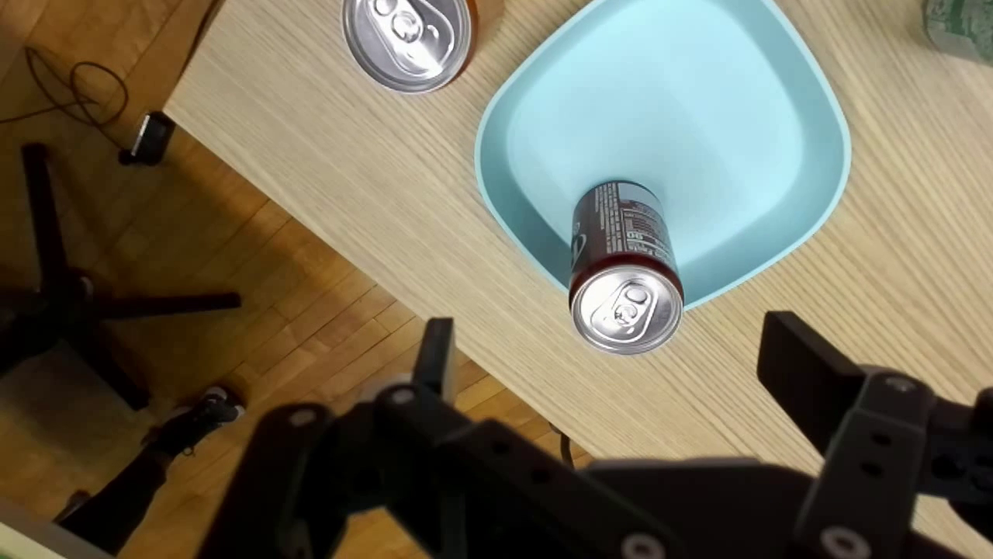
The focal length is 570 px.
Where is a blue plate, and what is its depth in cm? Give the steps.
Pixel: (682, 101)
Endpoints: (524, 252), (803, 42)
Size in pixels = sqrt((803 - 524)**2 + (252 - 42)**2) = 349 px
True size ~ 18.1 cm
Distance = focal length * true size / size in pixels = 570 * 18.1 / 349 = 29.6 cm
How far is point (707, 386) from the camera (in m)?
0.421
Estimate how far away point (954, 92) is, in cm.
30.6
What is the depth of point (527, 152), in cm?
34.8
